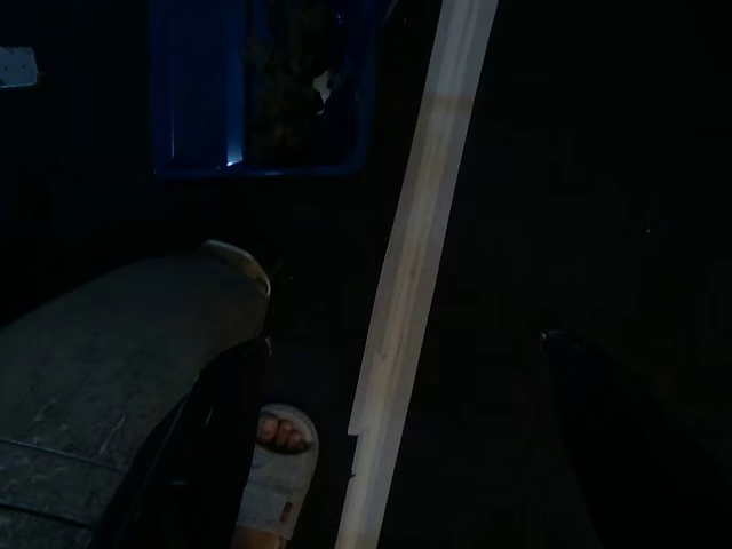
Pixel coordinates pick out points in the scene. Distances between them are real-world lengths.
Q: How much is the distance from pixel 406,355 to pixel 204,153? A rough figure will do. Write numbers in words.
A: Thirty-five centimetres
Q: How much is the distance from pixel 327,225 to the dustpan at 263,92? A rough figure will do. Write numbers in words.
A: Seventeen centimetres
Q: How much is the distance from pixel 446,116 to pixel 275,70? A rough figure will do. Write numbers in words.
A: Twenty-two centimetres
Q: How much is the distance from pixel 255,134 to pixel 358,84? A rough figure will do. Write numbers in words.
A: Thirteen centimetres
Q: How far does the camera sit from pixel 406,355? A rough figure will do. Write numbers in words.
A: Sixty centimetres
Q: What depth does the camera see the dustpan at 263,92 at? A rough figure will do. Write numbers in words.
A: Fifty centimetres
